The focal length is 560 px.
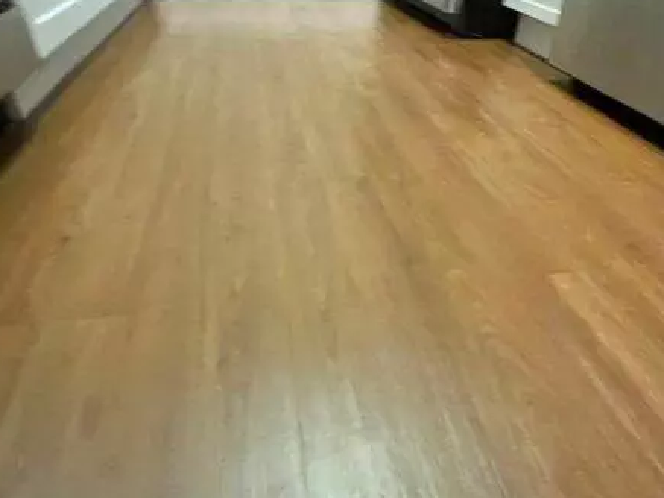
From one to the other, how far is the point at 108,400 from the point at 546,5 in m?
1.43

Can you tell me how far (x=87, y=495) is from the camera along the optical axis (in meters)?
0.45

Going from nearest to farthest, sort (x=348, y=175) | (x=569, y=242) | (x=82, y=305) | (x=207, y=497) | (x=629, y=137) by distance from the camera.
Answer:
(x=207, y=497) → (x=82, y=305) → (x=569, y=242) → (x=348, y=175) → (x=629, y=137)

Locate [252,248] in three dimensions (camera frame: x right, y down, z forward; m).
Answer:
(-0.10, 0.00, 0.73)

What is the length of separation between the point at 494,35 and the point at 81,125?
1307 mm

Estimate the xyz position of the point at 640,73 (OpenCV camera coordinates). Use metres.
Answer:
(0.59, -0.33, 1.02)

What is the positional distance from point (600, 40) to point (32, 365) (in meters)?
1.15

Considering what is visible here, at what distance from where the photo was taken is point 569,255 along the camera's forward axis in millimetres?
727

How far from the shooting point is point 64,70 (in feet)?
4.20

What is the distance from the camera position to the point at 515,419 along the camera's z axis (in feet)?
1.68

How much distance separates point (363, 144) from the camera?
3.32ft

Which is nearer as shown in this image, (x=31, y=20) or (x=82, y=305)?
(x=82, y=305)

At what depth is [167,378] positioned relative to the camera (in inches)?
21.5

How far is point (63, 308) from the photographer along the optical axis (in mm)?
627

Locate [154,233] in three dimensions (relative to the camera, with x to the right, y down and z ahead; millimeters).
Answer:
(-236, -24, 756)

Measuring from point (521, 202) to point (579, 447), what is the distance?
1.41ft

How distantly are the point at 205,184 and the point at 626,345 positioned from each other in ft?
2.01

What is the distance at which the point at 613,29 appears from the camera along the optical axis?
108 centimetres

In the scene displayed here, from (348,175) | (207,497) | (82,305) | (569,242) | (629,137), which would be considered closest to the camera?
(207,497)

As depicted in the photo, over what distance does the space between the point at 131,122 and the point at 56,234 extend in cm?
41

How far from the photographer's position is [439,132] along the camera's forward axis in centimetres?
106

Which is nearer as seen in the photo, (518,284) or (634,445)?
(634,445)
